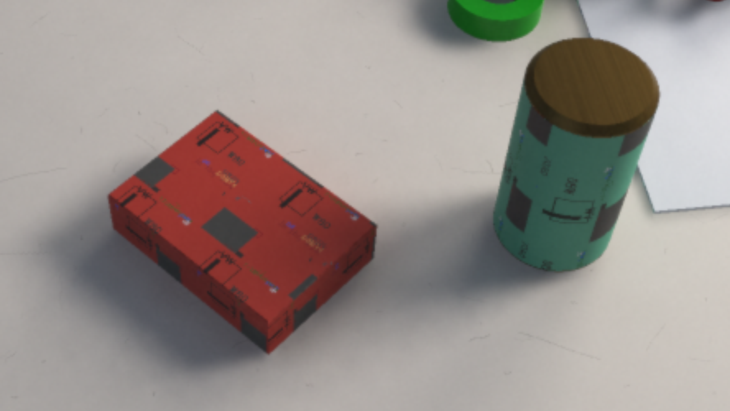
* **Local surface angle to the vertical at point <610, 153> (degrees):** 0
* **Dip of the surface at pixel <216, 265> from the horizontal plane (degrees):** 1
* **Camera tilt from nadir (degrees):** 37
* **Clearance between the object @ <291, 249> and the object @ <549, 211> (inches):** 2.8
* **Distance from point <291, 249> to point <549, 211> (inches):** 5.3
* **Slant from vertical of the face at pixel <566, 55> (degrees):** 90
